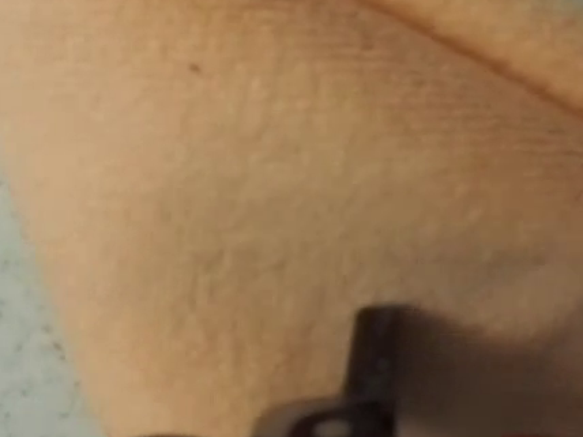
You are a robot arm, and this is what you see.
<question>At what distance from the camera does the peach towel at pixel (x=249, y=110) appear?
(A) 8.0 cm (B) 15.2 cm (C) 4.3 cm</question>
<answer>(B) 15.2 cm</answer>
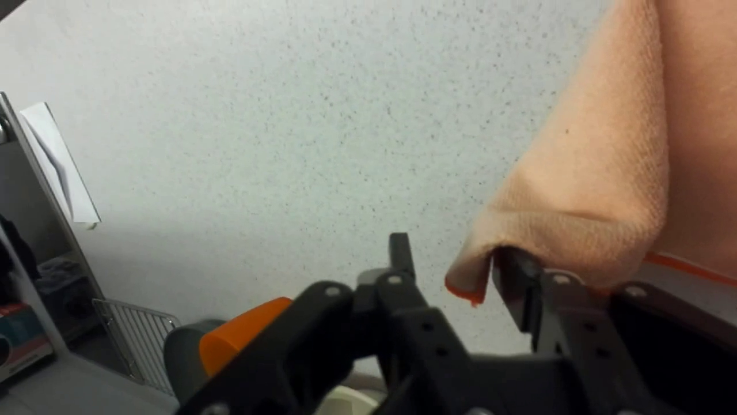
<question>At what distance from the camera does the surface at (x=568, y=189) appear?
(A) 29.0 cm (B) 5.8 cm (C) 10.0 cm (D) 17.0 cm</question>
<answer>(D) 17.0 cm</answer>
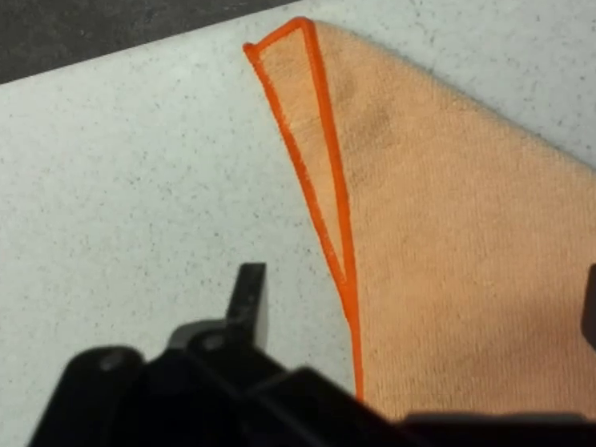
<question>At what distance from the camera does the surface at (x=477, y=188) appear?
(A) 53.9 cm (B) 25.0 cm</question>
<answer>(B) 25.0 cm</answer>
